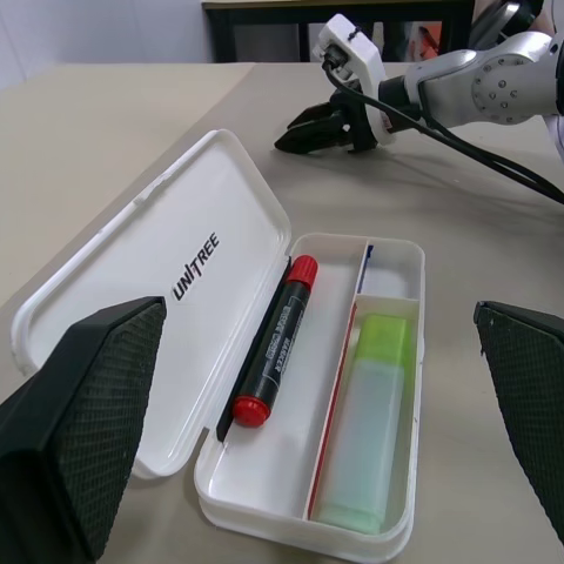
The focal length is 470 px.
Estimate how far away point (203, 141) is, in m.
0.26
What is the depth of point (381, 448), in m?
0.19
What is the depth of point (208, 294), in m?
0.23
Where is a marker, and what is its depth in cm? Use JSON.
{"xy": [253, 404], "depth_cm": 21.1}
